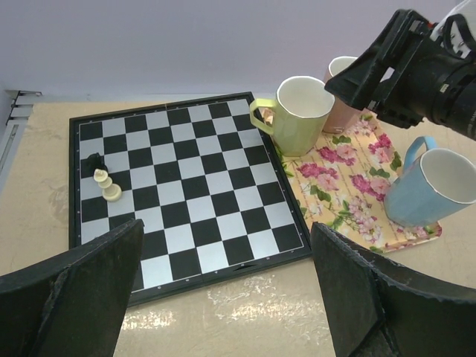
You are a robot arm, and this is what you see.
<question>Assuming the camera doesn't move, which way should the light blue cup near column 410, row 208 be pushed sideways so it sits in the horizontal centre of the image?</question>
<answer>left</answer>
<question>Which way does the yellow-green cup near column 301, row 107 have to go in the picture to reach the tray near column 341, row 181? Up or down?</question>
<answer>down</answer>
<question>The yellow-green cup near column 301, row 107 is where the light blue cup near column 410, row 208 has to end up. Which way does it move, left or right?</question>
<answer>left</answer>
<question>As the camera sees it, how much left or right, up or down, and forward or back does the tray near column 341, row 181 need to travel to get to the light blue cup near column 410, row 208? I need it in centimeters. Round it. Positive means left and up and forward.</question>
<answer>[-7, -4, -8]</answer>
